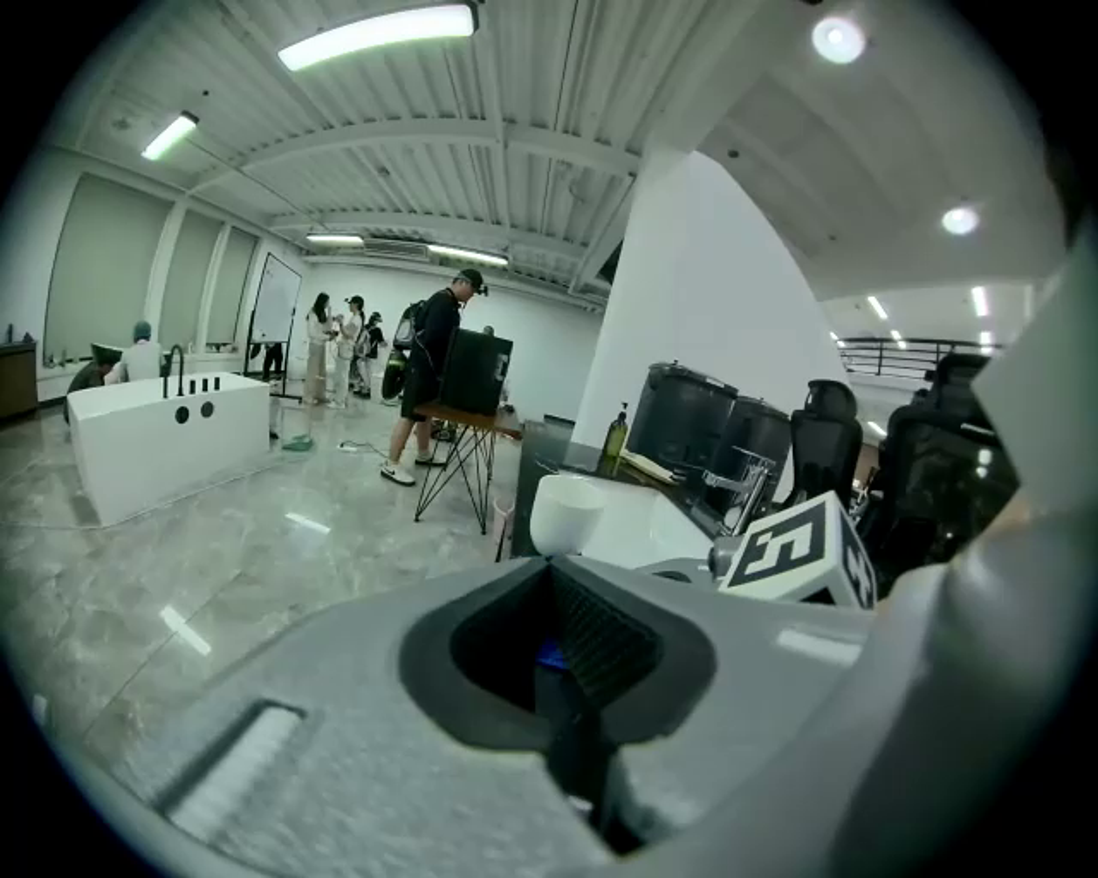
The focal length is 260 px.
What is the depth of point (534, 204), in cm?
239.6
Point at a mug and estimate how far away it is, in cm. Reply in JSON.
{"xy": [575, 510], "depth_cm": 26.7}
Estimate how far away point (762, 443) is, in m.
1.671
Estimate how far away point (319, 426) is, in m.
2.447
